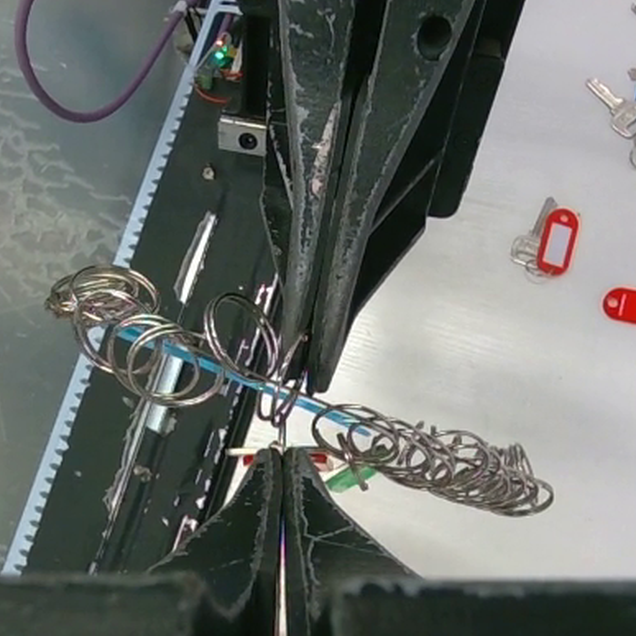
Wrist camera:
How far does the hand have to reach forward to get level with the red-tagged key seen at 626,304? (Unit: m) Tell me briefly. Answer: Around 0.228m forward.
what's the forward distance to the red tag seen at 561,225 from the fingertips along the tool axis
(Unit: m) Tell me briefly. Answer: Roughly 0.282m ahead of the tips.
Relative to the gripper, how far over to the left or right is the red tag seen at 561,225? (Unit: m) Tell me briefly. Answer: Should be 0.188m to the right.
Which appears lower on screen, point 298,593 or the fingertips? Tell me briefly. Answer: Point 298,593 is lower in the photo.
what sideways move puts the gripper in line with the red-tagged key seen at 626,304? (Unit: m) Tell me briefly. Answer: About 0.225m to the right.
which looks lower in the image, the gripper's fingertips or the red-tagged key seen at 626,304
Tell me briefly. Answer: In the image, the gripper's fingertips appear lower than the red-tagged key seen at 626,304.
